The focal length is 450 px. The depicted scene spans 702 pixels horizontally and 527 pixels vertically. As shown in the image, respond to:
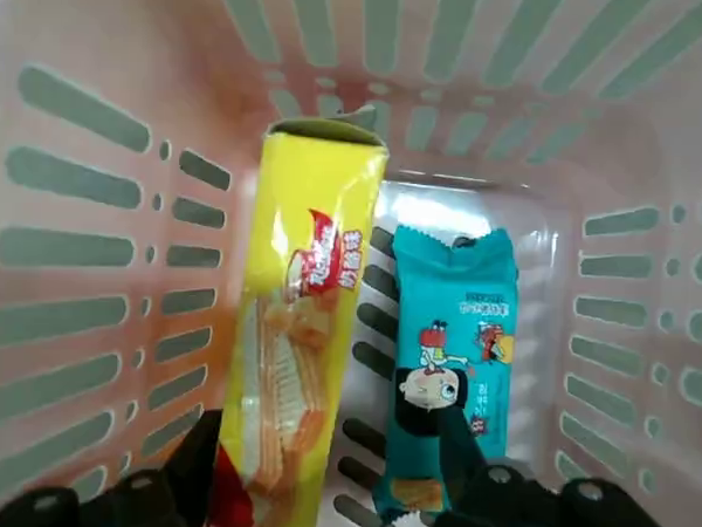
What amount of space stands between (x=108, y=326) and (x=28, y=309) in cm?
2.9

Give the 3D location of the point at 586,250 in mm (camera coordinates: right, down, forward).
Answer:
(100, -6, 188)

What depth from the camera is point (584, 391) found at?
17.7 cm

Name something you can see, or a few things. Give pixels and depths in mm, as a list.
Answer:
- pink basket [91, 224]: 116 mm

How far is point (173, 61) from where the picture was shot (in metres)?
0.12

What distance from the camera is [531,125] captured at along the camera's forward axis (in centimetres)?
15.3

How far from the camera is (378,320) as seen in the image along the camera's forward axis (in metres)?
0.21

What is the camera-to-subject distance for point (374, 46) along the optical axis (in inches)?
4.61

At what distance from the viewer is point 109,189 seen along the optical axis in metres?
0.12

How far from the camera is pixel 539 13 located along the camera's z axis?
95 millimetres

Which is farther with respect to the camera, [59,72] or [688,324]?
[688,324]

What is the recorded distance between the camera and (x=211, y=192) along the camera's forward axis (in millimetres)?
182

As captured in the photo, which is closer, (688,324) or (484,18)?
(484,18)

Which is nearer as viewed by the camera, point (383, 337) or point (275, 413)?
point (275, 413)

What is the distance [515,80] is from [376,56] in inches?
1.55

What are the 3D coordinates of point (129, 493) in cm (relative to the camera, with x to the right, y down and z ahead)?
(-4.8, 5.0, 9.9)

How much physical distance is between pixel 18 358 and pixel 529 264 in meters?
0.19

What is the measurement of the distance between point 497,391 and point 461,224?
7.7 cm
